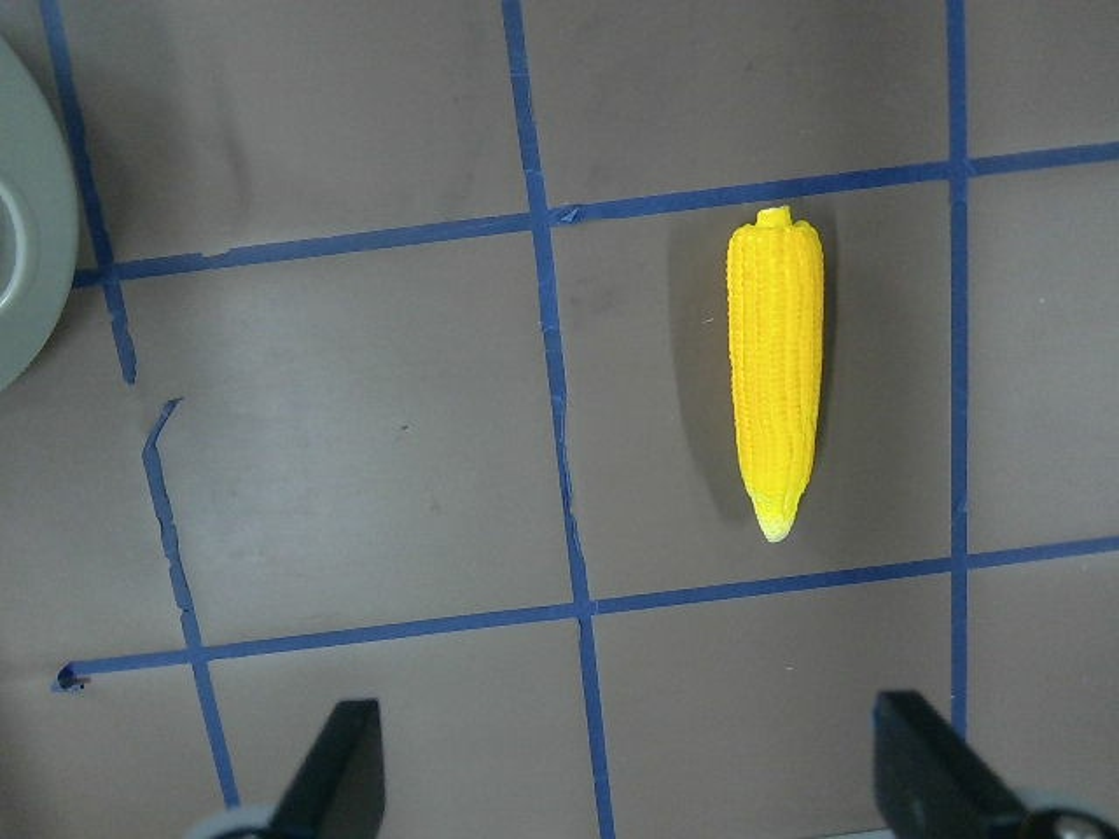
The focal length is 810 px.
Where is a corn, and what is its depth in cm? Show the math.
Location: (775, 254)
Edge pixels: (775, 208), (775, 540)
Size in pixels = 540 - 208 = 332 px
Physical size ≈ 18.7 cm
Distance from the camera = focal length · physical size / size in pixels = 810 · 18.7 / 332 = 45.6 cm
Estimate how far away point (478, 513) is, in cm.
49.2
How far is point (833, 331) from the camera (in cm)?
47.2
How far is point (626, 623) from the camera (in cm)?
51.1
